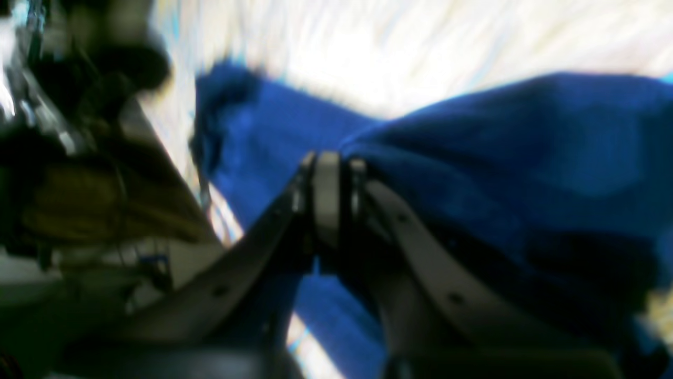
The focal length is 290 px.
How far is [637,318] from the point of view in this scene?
11.4cm

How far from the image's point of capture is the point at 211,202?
0.328 metres

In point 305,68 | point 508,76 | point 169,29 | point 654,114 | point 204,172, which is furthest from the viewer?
point 169,29

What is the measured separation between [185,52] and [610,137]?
509 millimetres

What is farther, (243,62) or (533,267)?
(243,62)

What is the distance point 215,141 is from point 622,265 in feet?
1.127

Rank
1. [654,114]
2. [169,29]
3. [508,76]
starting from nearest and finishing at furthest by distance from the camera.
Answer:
[654,114] < [508,76] < [169,29]

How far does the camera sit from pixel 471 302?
5.5 centimetres

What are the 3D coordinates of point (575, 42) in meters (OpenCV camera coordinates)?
(0.123, -0.076, 0.146)

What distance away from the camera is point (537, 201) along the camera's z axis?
13.5 cm

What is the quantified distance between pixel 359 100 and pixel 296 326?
0.203 meters

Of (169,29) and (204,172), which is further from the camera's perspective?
(169,29)

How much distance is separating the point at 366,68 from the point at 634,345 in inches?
8.59

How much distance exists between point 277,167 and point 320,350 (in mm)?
159

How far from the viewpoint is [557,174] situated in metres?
0.130

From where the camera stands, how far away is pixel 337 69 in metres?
0.247

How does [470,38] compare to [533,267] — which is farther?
[470,38]

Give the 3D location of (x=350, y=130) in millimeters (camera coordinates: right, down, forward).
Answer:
(11, -48, 234)

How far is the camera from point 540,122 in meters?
0.135

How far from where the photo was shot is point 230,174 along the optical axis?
30.4 cm

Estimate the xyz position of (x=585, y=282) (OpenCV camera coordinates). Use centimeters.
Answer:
(10.8, 4.0, 12.4)

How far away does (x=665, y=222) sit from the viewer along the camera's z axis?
10.9cm

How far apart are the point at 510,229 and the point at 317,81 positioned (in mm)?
196
